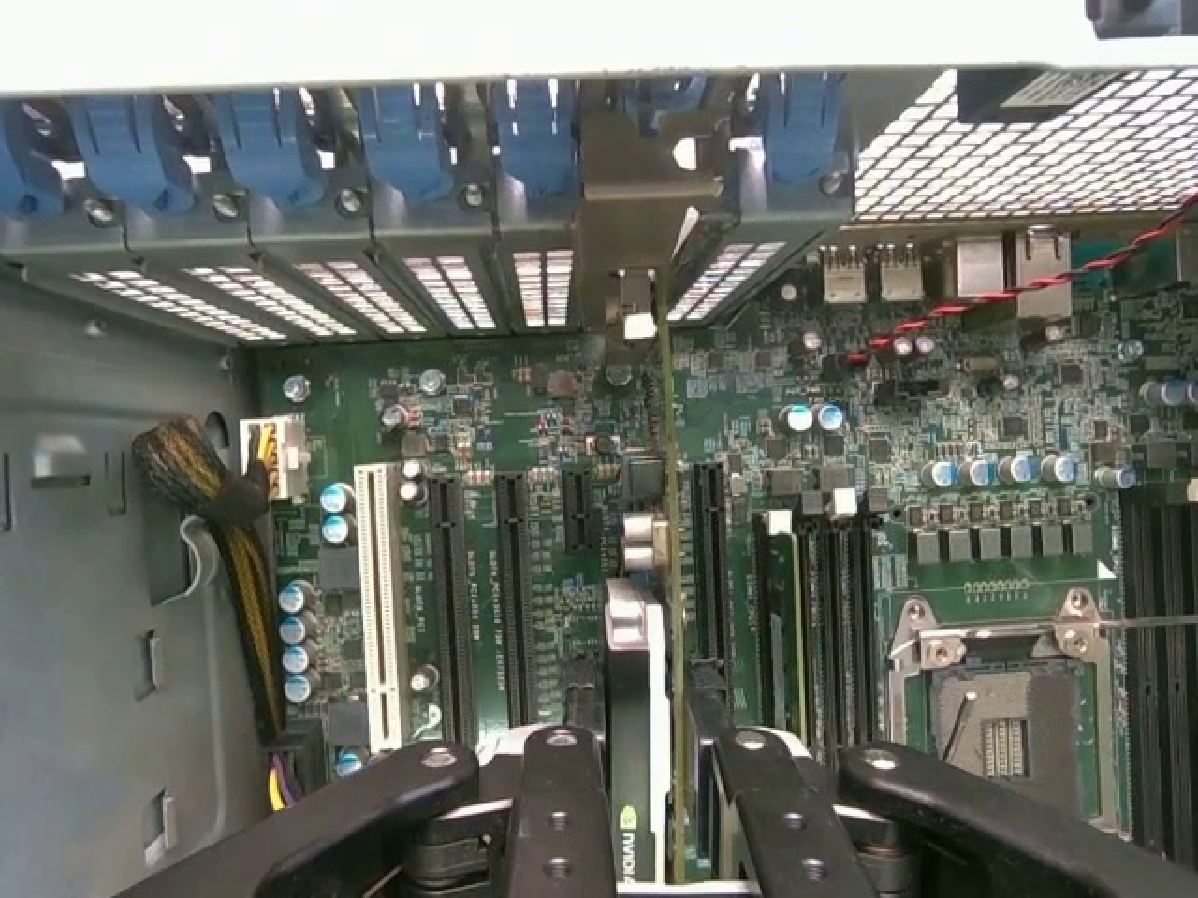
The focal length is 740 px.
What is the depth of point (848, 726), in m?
0.236
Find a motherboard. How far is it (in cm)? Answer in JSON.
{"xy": [908, 556], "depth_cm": 23.9}
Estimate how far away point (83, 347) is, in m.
0.152
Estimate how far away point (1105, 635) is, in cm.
24.1
